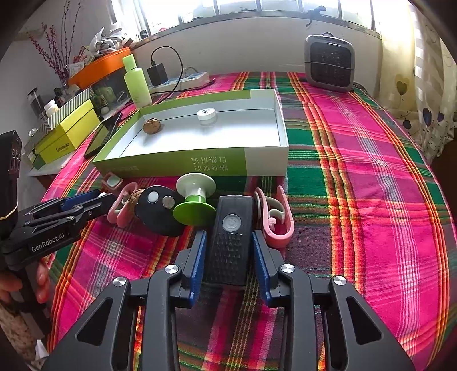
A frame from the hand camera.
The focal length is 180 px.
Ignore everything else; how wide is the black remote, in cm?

A gripper closing on the black remote needs an opening of about 2.7 cm.

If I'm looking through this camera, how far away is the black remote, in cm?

Measured from the camera, the black remote is 10.8 cm away.

